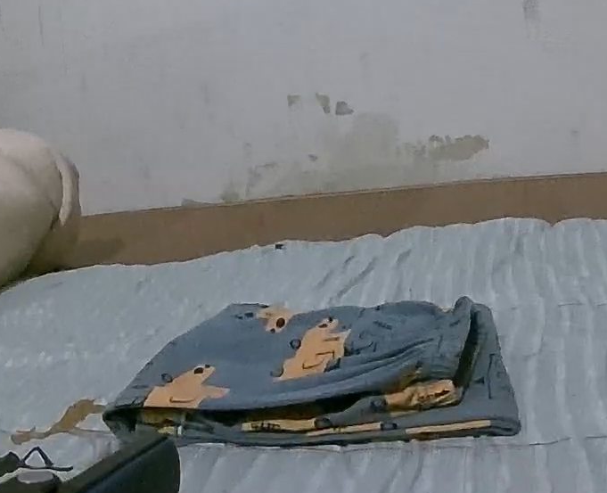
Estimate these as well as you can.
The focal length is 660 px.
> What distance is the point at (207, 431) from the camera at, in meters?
0.413 meters.
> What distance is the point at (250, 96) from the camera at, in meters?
1.787 meters.
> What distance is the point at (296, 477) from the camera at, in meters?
0.360 meters.
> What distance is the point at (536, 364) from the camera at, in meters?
0.440 meters.
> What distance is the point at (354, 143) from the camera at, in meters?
1.738 meters.
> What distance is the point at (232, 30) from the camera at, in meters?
1.759 meters.
